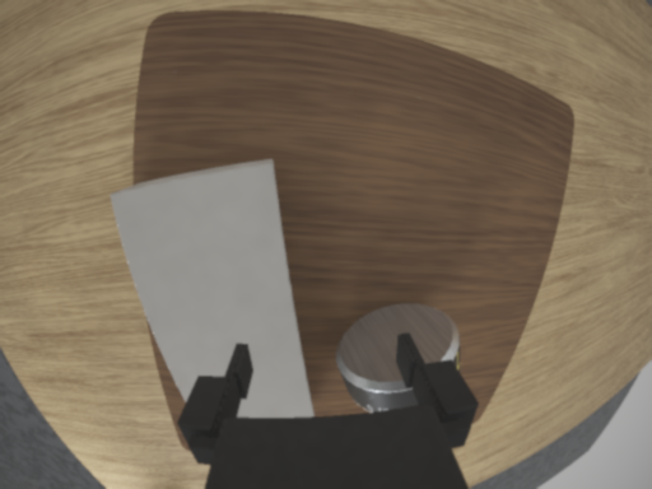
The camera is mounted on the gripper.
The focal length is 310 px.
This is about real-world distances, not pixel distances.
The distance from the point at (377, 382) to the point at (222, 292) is 10.2 cm.
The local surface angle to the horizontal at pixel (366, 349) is 90 deg.
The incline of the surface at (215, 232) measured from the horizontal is 0 deg.
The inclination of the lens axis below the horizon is 69 deg.
